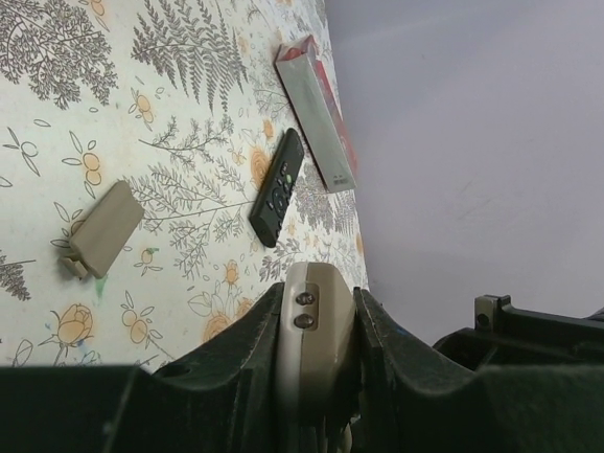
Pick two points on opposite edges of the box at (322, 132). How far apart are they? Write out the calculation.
Real span: about 19.6 cm
Endpoints: (292, 44), (343, 190)
Span in the image = sqrt((343 - 292)^2 + (190 - 44)^2) = 155 px
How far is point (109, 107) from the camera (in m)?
0.219
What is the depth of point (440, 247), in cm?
75.6
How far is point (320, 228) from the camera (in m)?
0.537
